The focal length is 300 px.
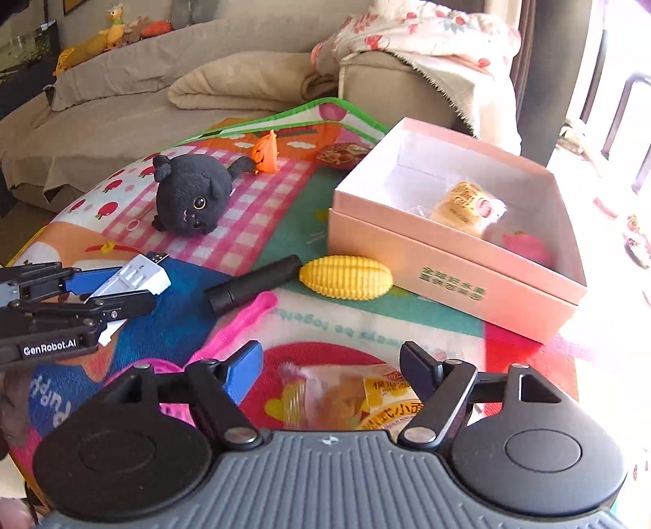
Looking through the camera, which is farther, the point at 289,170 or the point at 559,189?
the point at 289,170

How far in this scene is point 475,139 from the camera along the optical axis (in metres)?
0.295

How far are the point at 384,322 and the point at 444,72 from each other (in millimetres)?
359

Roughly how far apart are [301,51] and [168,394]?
3.682 feet

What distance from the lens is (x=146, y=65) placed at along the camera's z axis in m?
0.993

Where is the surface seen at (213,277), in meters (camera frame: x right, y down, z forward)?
(-0.094, 0.003, 0.236)

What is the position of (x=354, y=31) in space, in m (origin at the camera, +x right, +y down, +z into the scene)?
(0.044, -0.441, 0.422)

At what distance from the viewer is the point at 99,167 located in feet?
2.202

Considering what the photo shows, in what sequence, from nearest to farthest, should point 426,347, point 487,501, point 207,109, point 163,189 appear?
point 487,501, point 426,347, point 163,189, point 207,109

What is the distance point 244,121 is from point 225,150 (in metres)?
0.145

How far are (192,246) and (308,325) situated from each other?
0.135 metres

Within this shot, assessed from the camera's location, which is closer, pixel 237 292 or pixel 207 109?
pixel 237 292

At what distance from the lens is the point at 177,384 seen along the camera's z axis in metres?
0.080

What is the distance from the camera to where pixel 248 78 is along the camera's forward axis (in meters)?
0.600

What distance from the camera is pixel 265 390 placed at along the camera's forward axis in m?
0.177

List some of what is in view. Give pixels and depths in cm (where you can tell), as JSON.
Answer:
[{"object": "floral blanket", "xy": [427, 29], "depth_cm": 35.9}, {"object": "red patterned packet", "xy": [341, 154], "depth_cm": 34.5}, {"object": "smooth black cylinder", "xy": [254, 282], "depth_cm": 21.2}, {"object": "crinkly clear snack packet", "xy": [358, 400]}, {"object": "ribbed yellow corn toy", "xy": [346, 278], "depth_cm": 20.9}, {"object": "wrapped yellow snack", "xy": [464, 207], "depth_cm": 24.5}]

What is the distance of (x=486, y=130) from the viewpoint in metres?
0.352

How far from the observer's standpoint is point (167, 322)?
205mm
